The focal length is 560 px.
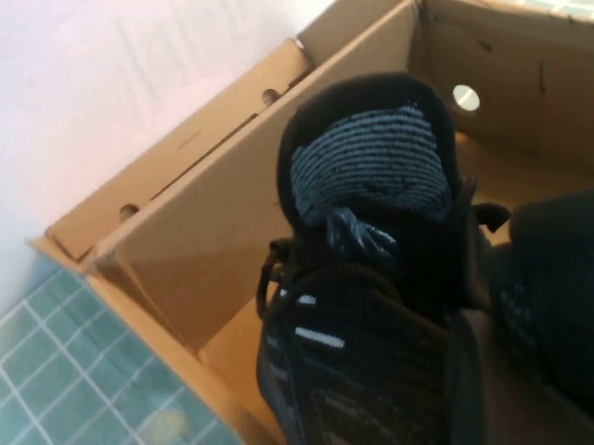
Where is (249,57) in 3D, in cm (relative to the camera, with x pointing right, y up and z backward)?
(-4.3, 17.0, -55.4)

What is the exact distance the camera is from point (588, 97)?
376 mm

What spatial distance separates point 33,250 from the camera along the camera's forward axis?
0.496 m

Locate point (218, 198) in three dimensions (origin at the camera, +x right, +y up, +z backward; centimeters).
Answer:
(-5.1, 2.1, -37.8)

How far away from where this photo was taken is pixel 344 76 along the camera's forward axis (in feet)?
1.362

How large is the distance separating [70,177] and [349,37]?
273 mm

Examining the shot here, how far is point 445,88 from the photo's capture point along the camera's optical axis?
479mm

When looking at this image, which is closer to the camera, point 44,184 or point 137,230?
point 137,230

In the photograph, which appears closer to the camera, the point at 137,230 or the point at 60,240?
the point at 137,230

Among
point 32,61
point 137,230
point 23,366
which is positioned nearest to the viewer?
point 137,230

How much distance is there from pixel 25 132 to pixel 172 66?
0.451 ft

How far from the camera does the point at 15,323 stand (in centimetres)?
51.2

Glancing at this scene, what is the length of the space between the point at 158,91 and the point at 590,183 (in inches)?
14.18

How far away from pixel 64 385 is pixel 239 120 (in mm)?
285

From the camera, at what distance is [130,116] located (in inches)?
19.41

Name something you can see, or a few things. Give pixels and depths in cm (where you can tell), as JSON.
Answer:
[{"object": "box wall", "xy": [186, 242], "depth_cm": 37.4}, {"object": "shoe", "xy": [371, 185]}]

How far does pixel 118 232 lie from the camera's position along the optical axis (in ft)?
1.148

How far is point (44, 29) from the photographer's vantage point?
40.8cm
